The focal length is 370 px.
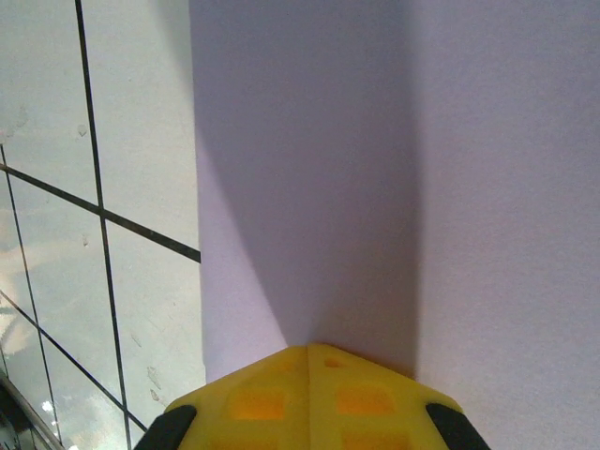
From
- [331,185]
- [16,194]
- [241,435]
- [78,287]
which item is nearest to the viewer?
[241,435]

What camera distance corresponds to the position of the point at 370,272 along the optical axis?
0.078m

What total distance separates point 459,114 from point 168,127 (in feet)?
0.260

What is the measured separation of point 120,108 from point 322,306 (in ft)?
0.296

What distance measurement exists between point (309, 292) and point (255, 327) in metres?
0.025

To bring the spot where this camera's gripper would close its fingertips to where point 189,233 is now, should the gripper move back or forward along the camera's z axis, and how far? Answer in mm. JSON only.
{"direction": "forward", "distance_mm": 19}

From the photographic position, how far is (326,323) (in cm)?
8.8

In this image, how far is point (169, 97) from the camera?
4.05 inches

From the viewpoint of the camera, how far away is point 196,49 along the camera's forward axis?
3.62 inches

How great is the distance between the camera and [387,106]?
2.64 inches

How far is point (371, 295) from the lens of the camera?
7.9 cm

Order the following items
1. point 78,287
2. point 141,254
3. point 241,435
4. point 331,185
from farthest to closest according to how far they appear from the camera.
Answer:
point 78,287
point 141,254
point 331,185
point 241,435

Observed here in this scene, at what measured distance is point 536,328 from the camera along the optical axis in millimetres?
61

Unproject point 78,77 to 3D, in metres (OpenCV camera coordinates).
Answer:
(-0.078, -0.053, 0.129)

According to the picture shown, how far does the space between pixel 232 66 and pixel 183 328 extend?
0.087 meters

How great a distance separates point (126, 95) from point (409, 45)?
0.296 ft

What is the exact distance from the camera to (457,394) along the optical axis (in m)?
0.072

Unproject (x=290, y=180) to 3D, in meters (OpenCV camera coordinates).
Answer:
(-0.002, -0.011, 0.084)

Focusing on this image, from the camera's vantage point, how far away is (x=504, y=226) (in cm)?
6.0

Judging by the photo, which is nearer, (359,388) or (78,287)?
(359,388)

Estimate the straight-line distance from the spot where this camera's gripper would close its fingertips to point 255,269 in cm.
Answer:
2.8

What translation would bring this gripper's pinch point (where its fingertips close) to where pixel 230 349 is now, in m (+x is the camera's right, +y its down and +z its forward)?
(-0.023, 0.003, 0.021)

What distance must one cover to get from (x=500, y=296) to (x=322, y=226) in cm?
3.7

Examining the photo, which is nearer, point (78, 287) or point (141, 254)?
point (141, 254)

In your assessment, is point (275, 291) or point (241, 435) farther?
point (275, 291)

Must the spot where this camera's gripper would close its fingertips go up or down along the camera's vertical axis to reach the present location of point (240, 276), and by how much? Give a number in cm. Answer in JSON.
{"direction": "up", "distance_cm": 2.1}

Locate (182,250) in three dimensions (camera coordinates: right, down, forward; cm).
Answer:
(-3.7, 0.7, 11.7)
